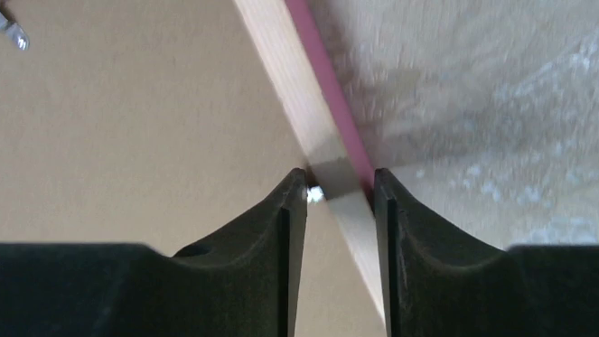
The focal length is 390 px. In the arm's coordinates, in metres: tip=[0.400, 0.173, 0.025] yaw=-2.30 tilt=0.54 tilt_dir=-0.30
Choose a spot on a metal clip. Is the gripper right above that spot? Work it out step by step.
Metal clip: pixel (0, 22)
Spot straight below the gripper: (340, 176)
Error right in the picture ≈ -0.144 m
Error up in the picture ≈ 0.053 m
Picture right, in the arm's axes = (cos(yaw), sin(yaw)) = (cos(-2.30), sin(-2.30)) = (-0.666, -0.746)
Picture up, in the arm's axes = (-sin(yaw), cos(yaw)) = (0.746, -0.666)
Move = error right × picture right + error up × picture up = -0.144 × (-0.666, -0.746) + 0.053 × (0.746, -0.666) = (0.135, 0.072) m
Target = tip + move = (0.400, 0.173) + (0.135, 0.072) = (0.535, 0.245) m
Distance to move = √(0.135² + 0.072²) = 0.153 m
Lined up (within 0.02 m)? 0.153 ≥ 0.02, so no
